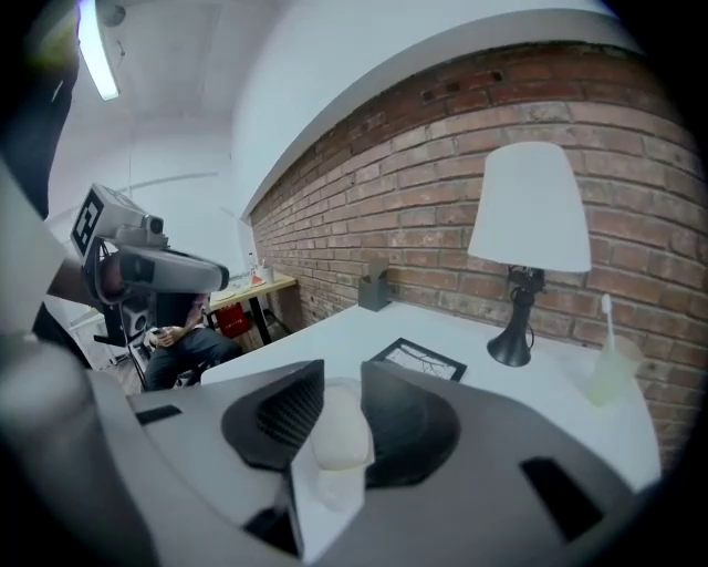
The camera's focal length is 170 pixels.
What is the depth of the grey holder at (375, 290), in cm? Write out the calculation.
True size ≈ 10.0 cm
Edges: (358, 283), (389, 285)
Size in pixels = sqrt((389 - 358)^2 + (285 - 283)^2) = 31 px
Depth = focal length * true size / size in pixels = 170 * 10.0 / 31 = 54.8 cm
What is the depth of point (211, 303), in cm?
84.2
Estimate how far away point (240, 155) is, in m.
1.230
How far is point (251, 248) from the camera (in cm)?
200.3
